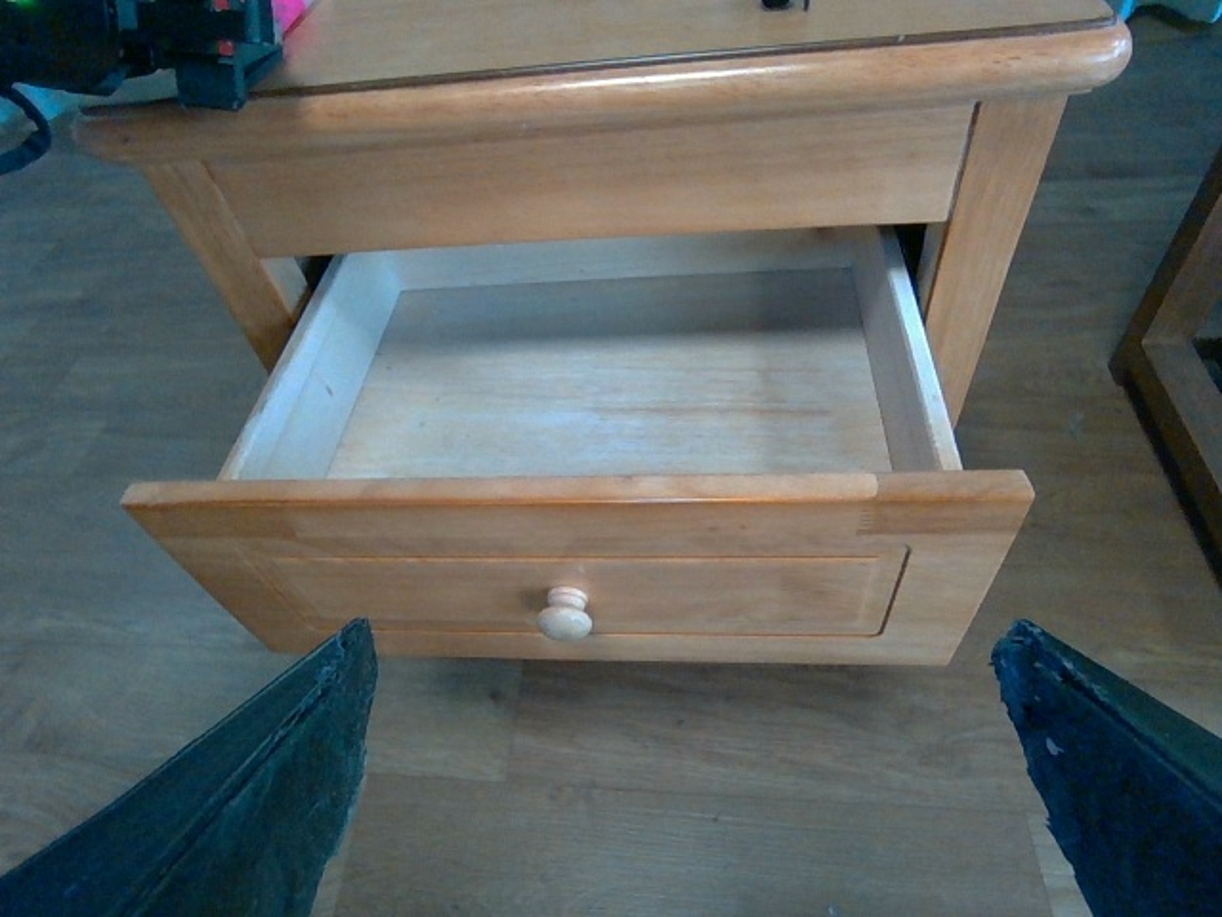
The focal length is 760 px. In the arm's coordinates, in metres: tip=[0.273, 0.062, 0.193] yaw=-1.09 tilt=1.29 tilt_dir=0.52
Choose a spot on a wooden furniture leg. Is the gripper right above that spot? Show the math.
Wooden furniture leg: pixel (1016, 128)
Spot straight below the gripper: below the picture
Offset right in the picture ~ 0.162 m
Offset up in the picture ~ 0.292 m
Picture right, in the arm's axes = (cos(yaw), sin(yaw)) = (cos(-1.09), sin(-1.09)) = (0.462, -0.887)
Picture up, in the arm's axes = (-sin(yaw), cos(yaw)) = (0.887, 0.462)
Move = offset right * picture right + offset up * picture up = 0.162 * (0.462, -0.887) + 0.292 * (0.887, 0.462) = (0.334, -0.009) m
New position = tip + move = (0.273, 0.062) + (0.334, -0.009) = (0.607, 0.053) m
Distance to move = sqrt(0.334**2 + (-0.009)**2) = 0.334 m
Lined up (within 0.02 m)? 0.334 >= 0.02, so no
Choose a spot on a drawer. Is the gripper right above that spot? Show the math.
Drawer: pixel (684, 430)
Spot straight below the gripper: below the picture
Offset right in the picture ~ 0.002 m
Offset up in the picture ~ 0.281 m
Picture right, in the arm's axes = (cos(yaw), sin(yaw)) = (cos(-1.09), sin(-1.09)) = (0.462, -0.887)
Picture up, in the arm's axes = (-sin(yaw), cos(yaw)) = (0.887, 0.462)
Move = offset right * picture right + offset up * picture up = 0.002 * (0.462, -0.887) + 0.281 * (0.887, 0.462) = (0.250, 0.128) m
New position = tip + move = (0.273, 0.062) + (0.250, 0.128) = (0.523, 0.190) m
Distance to move = sqrt(0.250**2 + 0.128**2) = 0.281 m
Lined up (within 0.02 m)? 0.281 >= 0.02, so no
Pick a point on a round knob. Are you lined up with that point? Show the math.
Round knob: pixel (562, 621)
Spot straight below the gripper: below the picture
Offset right in the picture ~ -0.058 m
Offset up in the picture ~ 0.129 m
Picture right, in the arm's axes = (cos(yaw), sin(yaw)) = (cos(-1.09), sin(-1.09)) = (0.462, -0.887)
Picture up, in the arm's axes = (-sin(yaw), cos(yaw)) = (0.887, 0.462)
Move = offset right * picture right + offset up * picture up = -0.058 * (0.462, -0.887) + 0.129 * (0.887, 0.462) = (0.088, 0.111) m
New position = tip + move = (0.273, 0.062) + (0.088, 0.111) = (0.361, 0.173) m
Distance to move = sqrt(0.088**2 + 0.111**2) = 0.142 m
Lined up (within 0.02 m)? 0.142 >= 0.02, so no
